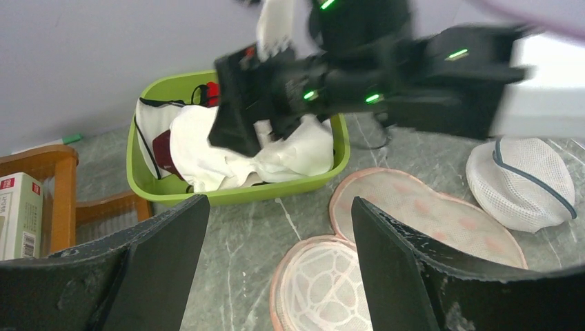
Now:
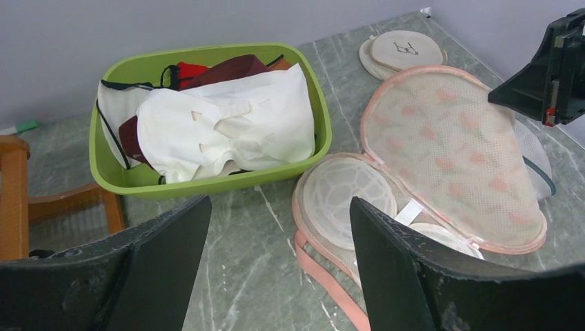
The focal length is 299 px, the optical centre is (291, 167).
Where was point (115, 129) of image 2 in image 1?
[149, 142]
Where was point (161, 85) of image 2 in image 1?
[191, 102]
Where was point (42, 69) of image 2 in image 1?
[89, 88]
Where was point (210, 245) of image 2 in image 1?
[232, 253]
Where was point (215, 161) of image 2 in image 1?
[239, 173]
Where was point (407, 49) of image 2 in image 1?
hidden
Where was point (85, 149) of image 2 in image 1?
[121, 159]
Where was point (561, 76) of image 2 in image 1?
moved
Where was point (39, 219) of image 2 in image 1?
[79, 222]
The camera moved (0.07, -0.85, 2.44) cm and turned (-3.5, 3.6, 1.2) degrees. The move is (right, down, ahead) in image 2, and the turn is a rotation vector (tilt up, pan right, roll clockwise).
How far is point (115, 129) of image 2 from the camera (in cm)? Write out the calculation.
In image 1: (149, 142)
Lens distortion: small
Corrected for the turn = (149, 142) rotated by (3.5, -3.6, -1.2) degrees = (123, 126)
Shift in x = 123 - 115 = 8 px, too small to triangulate
Depth ≈ 46.9 cm
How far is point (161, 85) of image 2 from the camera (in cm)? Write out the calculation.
In image 1: (191, 102)
Lens distortion: small
Corrected for the turn = (191, 102) rotated by (3.5, -3.6, -1.2) degrees = (166, 83)
Shift in x = 166 - 161 = 5 px, too small to triangulate
Depth ≈ 52.3 cm
